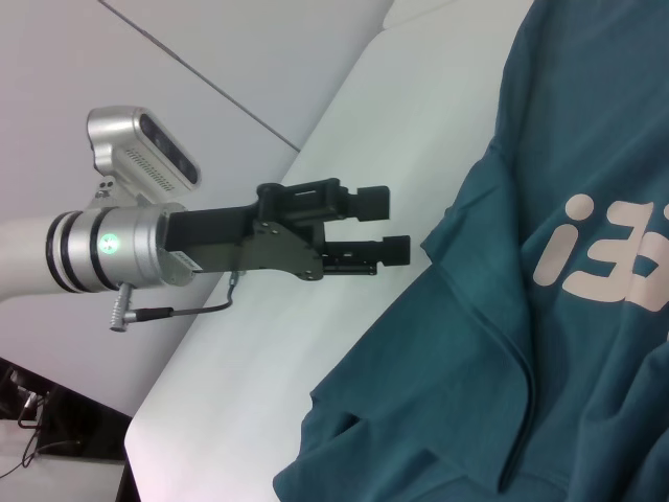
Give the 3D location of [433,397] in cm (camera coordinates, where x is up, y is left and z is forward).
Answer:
(-7.6, -4.9, 33.6)

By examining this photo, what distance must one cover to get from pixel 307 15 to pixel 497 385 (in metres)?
0.655

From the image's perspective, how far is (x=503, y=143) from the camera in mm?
430

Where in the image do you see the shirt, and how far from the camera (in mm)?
(585, 345), 293 mm

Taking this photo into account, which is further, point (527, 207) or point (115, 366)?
point (115, 366)

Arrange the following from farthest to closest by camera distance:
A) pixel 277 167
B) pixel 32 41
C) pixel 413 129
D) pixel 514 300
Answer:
pixel 277 167 > pixel 32 41 > pixel 413 129 > pixel 514 300

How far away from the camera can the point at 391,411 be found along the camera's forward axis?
349mm

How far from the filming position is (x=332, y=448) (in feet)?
1.210

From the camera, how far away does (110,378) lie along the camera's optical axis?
32.02 inches

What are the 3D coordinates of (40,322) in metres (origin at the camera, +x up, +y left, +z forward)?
(-0.082, 0.359, 0.764)

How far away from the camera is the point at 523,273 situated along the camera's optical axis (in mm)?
342

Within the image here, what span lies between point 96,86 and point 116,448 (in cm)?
123.1

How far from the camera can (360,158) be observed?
65.7 centimetres

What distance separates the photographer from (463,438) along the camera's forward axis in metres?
0.315

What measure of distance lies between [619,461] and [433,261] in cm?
17.9

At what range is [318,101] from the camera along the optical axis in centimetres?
85.6

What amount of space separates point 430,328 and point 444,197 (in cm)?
14.5

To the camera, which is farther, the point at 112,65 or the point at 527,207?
the point at 112,65
